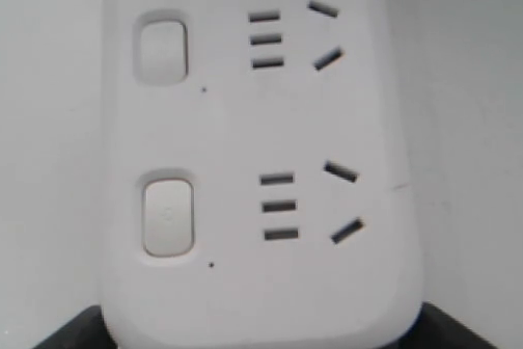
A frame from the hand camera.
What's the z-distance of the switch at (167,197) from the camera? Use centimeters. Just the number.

10.3

